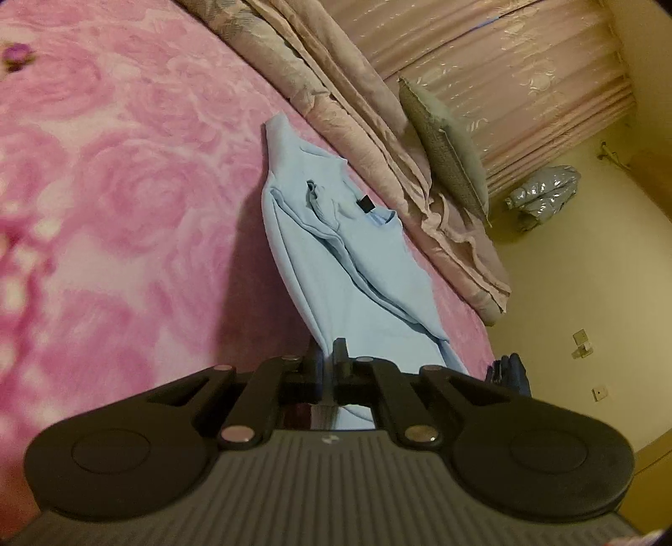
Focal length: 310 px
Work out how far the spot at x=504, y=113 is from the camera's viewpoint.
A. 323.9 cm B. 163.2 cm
B
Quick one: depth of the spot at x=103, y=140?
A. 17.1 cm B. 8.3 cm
A
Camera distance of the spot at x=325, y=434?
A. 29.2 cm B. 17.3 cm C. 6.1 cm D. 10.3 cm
C
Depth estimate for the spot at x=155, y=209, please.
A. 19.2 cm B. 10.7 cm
A
